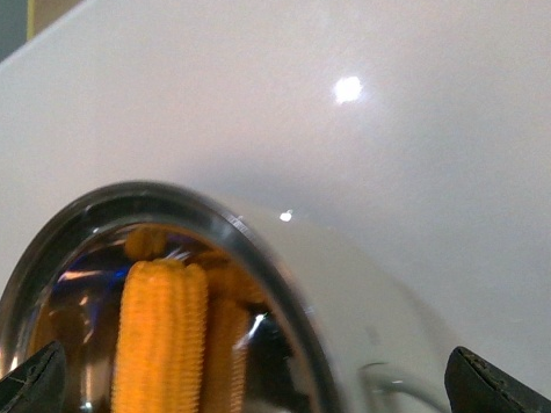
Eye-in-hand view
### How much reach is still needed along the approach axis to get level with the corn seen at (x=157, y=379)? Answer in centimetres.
Roughly 11.7 centimetres ahead of the tips.

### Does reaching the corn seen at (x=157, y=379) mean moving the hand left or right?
Left!

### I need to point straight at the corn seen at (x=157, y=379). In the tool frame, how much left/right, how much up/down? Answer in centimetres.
Shift 4.3 centimetres to the left and 12.3 centimetres down.

